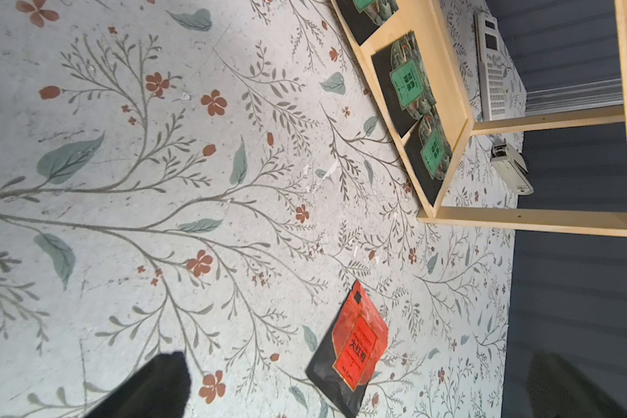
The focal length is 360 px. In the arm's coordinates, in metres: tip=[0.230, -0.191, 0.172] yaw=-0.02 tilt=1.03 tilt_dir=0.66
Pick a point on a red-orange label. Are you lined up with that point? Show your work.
Red-orange label: pixel (359, 344)
Spot straight below the gripper: (115, 288)
Error right in the image: about 0.201 m
Error up in the image: about -0.078 m
Image right, in the arm's axes = (cos(yaw), sin(yaw)) = (cos(-0.02), sin(-0.02)) = (1.000, -0.020)
Image up, in the arm's axes = (-sin(yaw), cos(yaw)) = (0.020, 1.000)
Move = error right * image right + error up * image up = 0.201 * (1.000, -0.020) + (-0.078) * (0.020, 1.000) = (0.199, -0.082) m
Target = tip + move = (0.230, -0.191) + (0.199, -0.082) = (0.429, -0.273) m
Length of the move = sqrt(0.199^2 + (-0.082)^2) = 0.215 m
Lined up (within 0.02 m)? 0.215 >= 0.02, so no
